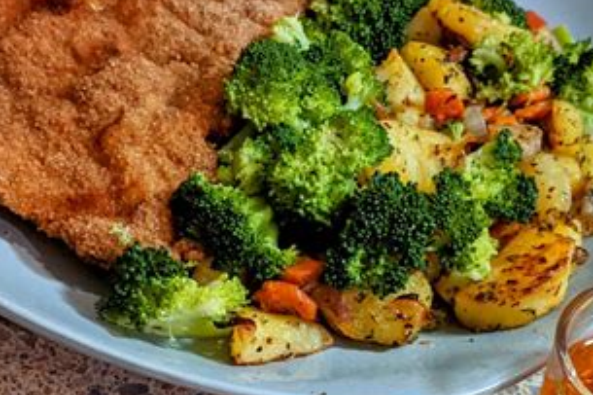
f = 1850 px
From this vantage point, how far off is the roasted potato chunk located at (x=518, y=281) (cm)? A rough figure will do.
~55 cm.
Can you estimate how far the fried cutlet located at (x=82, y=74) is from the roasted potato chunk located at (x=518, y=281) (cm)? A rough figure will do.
~16 cm.
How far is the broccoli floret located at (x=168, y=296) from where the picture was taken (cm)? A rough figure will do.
~52 cm.
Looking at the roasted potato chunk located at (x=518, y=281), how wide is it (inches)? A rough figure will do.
~1 in.
